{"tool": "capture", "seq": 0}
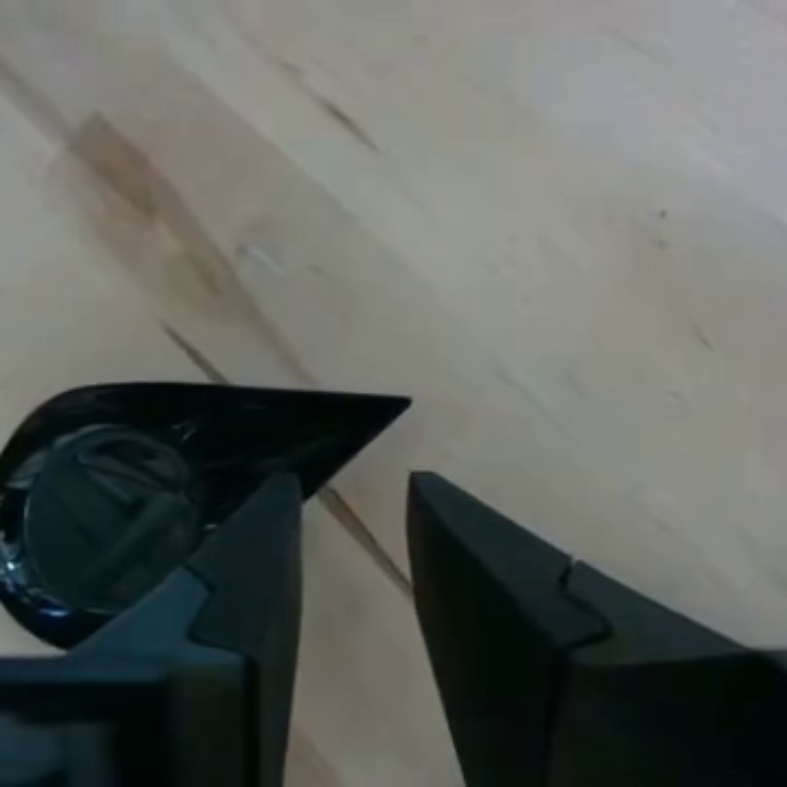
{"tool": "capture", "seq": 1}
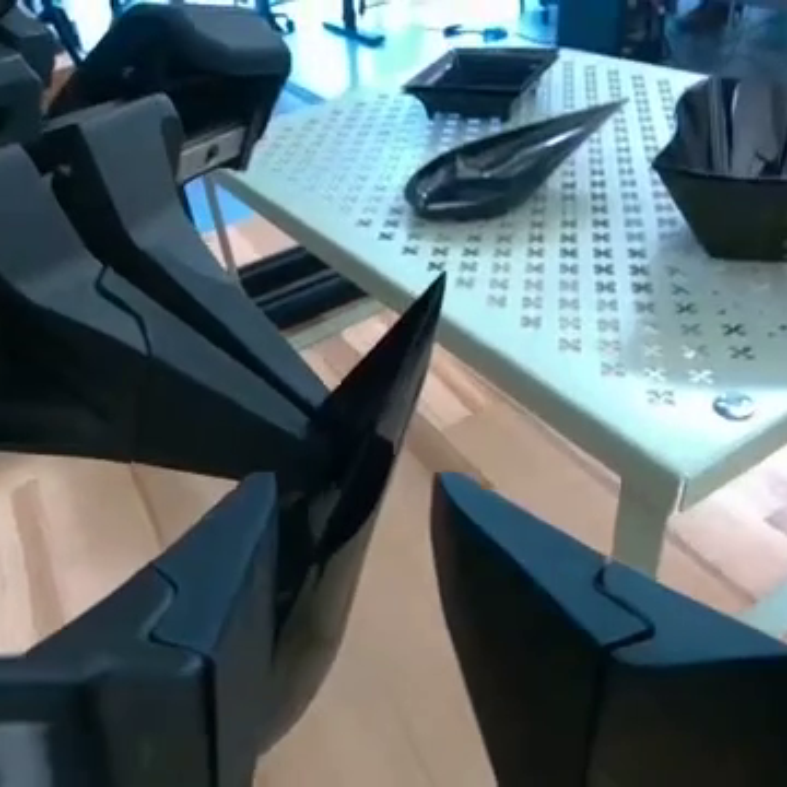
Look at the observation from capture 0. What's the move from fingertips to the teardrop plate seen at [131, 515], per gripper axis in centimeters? Left by 4 cm, then down by 1 cm, then forward by 2 cm.
